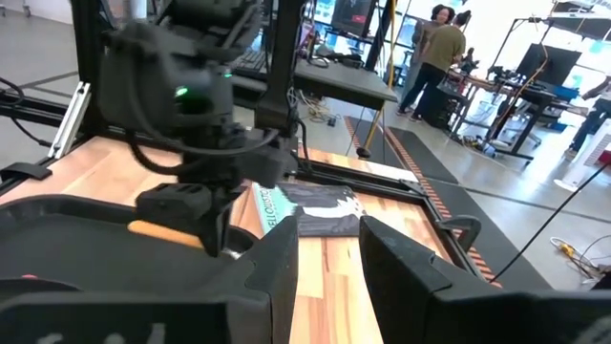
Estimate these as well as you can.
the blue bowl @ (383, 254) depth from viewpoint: No blue bowl in view
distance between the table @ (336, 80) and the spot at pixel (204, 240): 0.81 m
